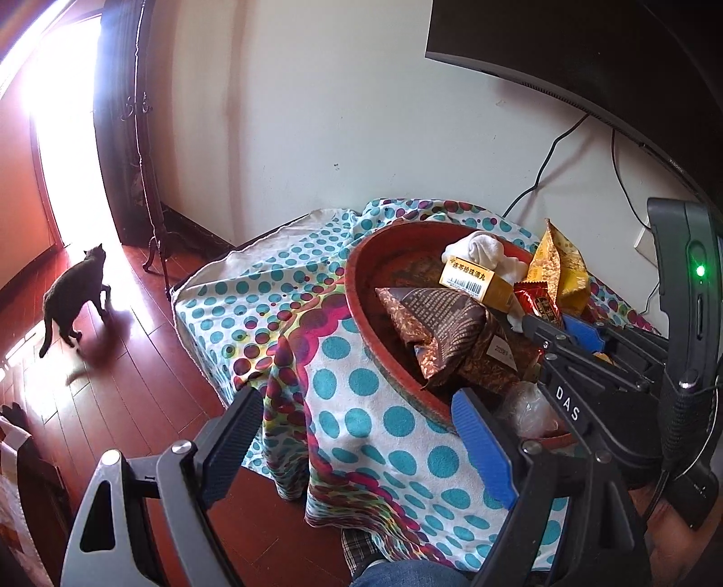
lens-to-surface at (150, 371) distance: 79 centimeters.
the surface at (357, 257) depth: 27 centimeters.
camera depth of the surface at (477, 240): 29 centimeters.
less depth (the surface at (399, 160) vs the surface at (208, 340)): The surface at (208, 340).
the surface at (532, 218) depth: 46 centimeters.
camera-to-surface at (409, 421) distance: 19 centimeters.
